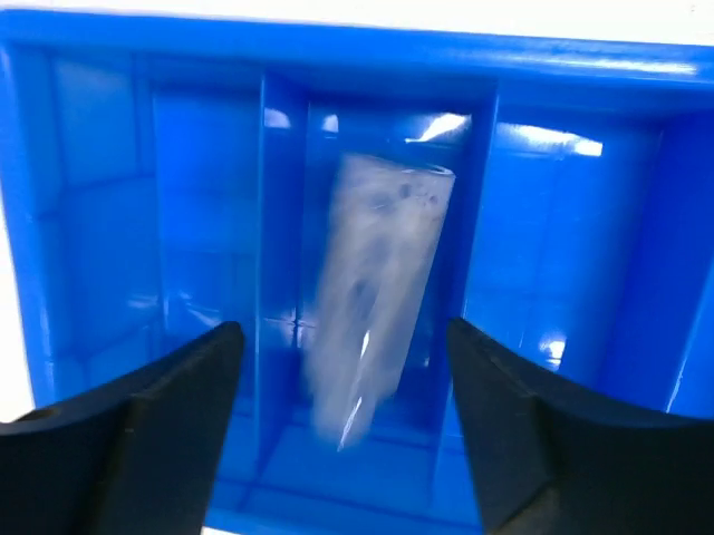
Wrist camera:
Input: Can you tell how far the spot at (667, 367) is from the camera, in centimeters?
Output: 17.2
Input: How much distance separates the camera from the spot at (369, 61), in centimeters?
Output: 13.0
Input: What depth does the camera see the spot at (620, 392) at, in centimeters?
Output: 20.3
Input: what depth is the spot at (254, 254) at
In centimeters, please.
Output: 23.5
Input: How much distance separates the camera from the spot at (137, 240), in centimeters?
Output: 22.3
